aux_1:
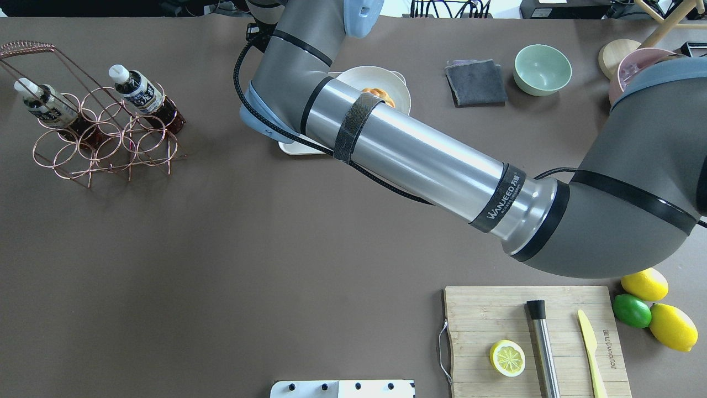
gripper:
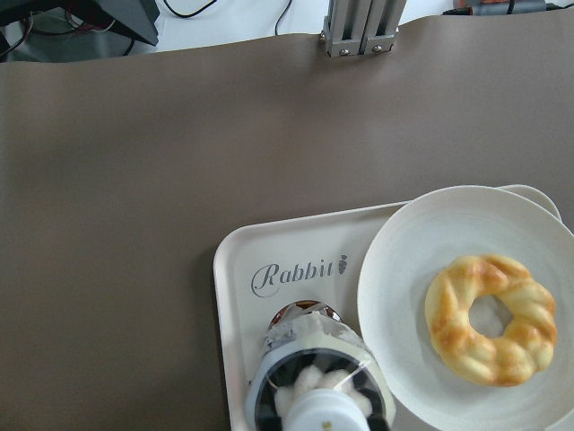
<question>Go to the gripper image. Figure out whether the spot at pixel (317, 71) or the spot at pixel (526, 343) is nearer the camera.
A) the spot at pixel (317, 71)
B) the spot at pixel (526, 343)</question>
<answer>B</answer>
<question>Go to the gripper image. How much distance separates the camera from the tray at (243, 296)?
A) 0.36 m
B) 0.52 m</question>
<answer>A</answer>
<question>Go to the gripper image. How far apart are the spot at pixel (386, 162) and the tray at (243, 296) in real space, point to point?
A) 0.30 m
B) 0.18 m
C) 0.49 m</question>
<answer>B</answer>
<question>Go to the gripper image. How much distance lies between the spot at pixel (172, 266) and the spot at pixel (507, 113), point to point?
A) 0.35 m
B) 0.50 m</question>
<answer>A</answer>
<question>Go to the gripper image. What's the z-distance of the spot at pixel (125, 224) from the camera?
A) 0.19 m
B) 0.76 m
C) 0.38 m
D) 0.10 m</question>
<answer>C</answer>
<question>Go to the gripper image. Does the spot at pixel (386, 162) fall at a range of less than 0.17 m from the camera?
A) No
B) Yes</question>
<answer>A</answer>
